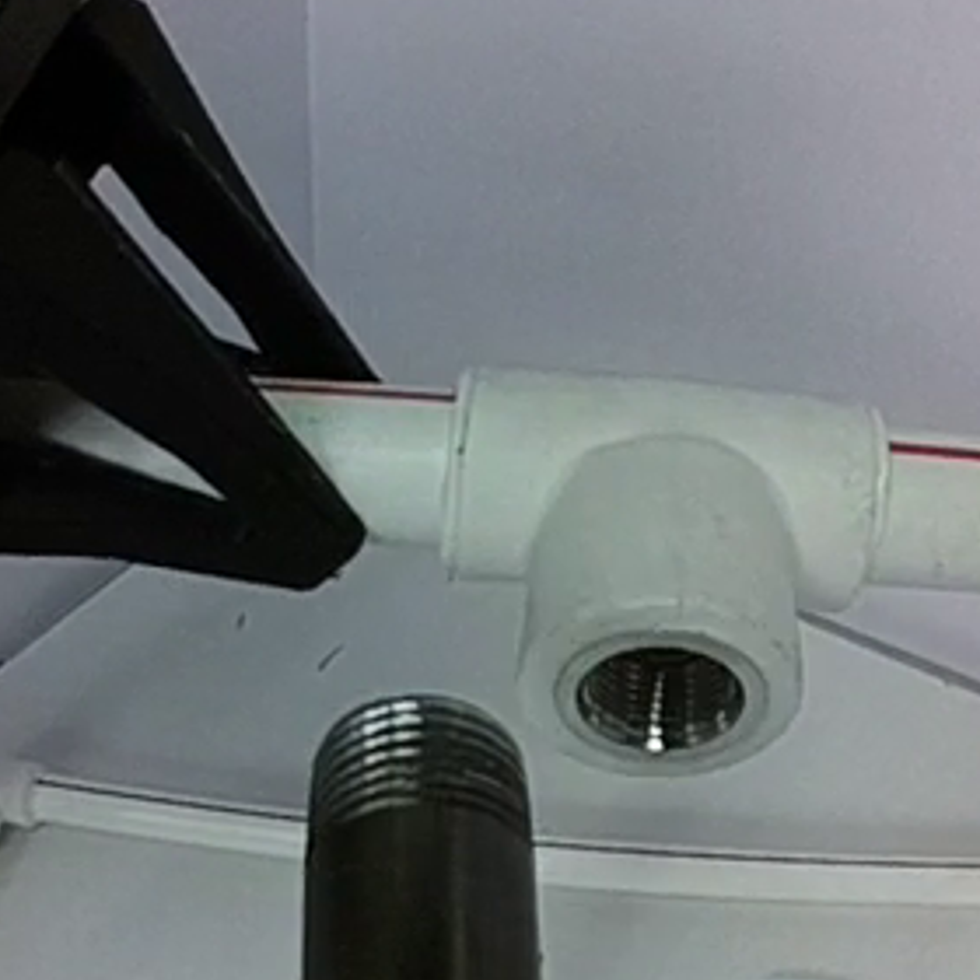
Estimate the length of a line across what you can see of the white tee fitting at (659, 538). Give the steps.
Physical span ≈ 5.7 cm
Edges: (633, 773), (676, 386)
Span in pixels = √((676 - 633)² + (773 - 386)²) = 389 px
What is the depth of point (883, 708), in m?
0.669
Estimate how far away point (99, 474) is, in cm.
16.8
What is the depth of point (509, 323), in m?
0.769
